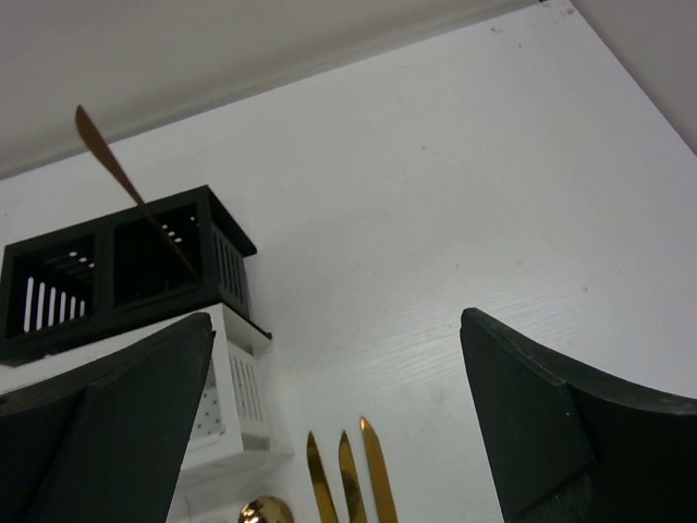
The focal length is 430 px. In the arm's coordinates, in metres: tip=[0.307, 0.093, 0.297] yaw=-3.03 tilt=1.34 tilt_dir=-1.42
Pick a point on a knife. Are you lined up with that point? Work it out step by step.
Knife: at (374, 452)
Going straight down, the gripper lands at: (395, 417)
Gap right in the picture ≈ -0.020 m
Gap up in the picture ≈ -0.029 m
Picture right, in the arm's axes = (cos(yaw), sin(yaw)) = (cos(-3.03), sin(-3.03)) = (-0.994, -0.111)
Picture up, in the arm's axes = (-sin(yaw), cos(yaw)) = (0.111, -0.994)
Move = gap right × picture right + gap up × picture up = -0.020 × (-0.994, -0.111) + (-0.029) × (0.111, -0.994) = (0.017, 0.031) m
New position = tip + move = (0.307, 0.093) + (0.017, 0.031) = (0.324, 0.124) m
Distance to move = √(0.017² + 0.031²) = 0.035 m
Lined up (within 0.02 m)? 0.035 ≥ 0.02, so no
